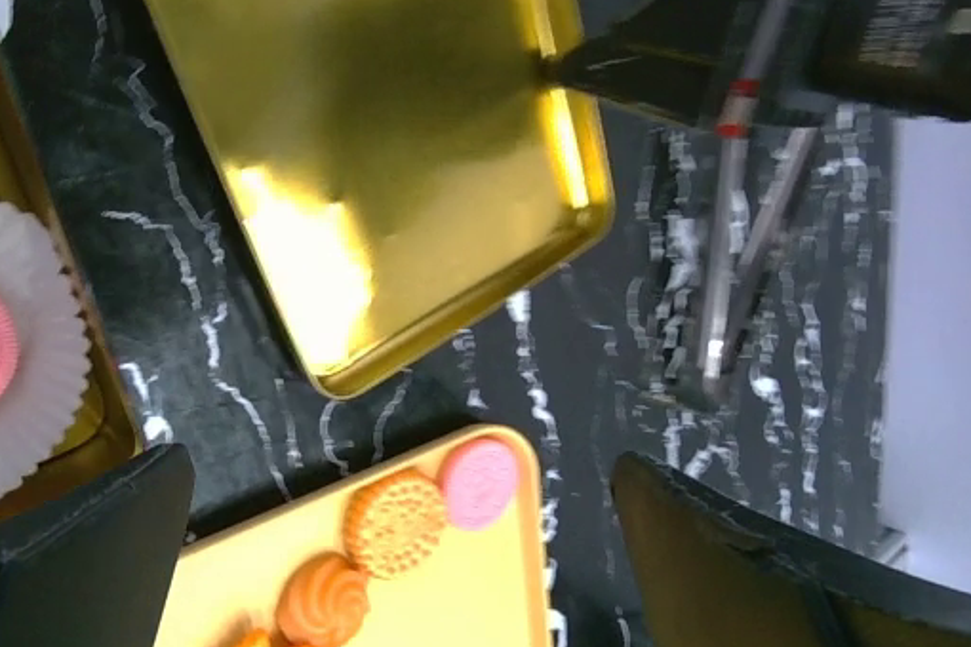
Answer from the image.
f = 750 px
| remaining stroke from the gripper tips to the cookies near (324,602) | 0.04 m |
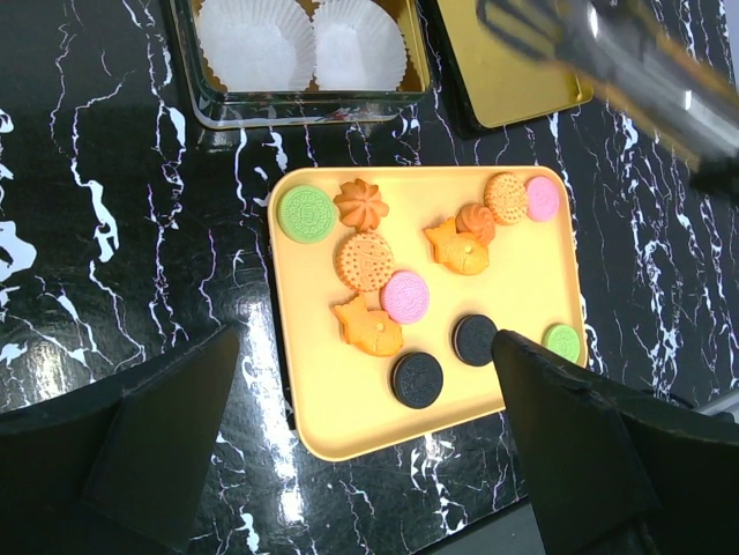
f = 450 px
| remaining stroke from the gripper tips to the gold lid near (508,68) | 0.37 m |
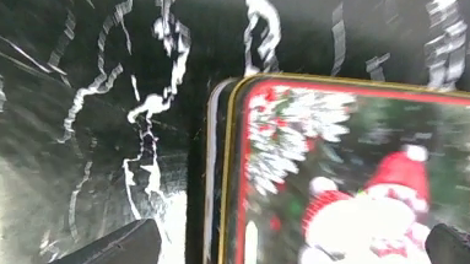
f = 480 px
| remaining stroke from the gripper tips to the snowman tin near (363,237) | 0.05 m |
